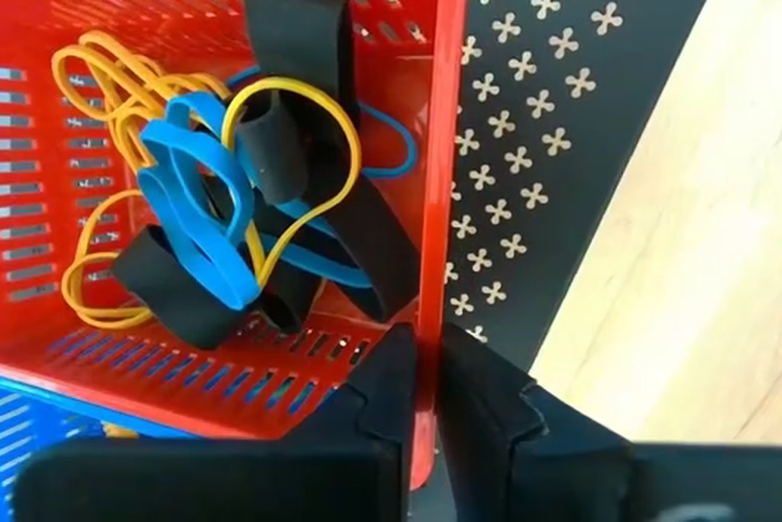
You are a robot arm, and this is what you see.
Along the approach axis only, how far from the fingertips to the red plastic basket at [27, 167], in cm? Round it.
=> 6 cm.
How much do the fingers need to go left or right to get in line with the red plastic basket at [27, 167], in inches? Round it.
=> 5 in to the left.
